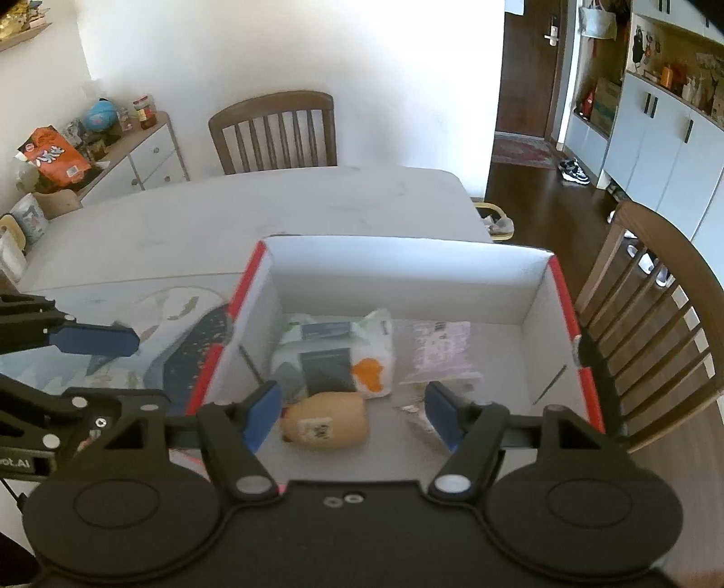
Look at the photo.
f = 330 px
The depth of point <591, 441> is 6.2 cm.
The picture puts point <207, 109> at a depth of 105.2 cm.
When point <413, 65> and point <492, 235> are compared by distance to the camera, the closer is point <413, 65>.
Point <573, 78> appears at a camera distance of 179.4 cm.
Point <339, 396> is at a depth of 26.7 cm.
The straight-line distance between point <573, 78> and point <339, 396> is 303.6 cm.
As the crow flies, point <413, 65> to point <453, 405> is 121.0 cm.
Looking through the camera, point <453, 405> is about 10.3 cm away.
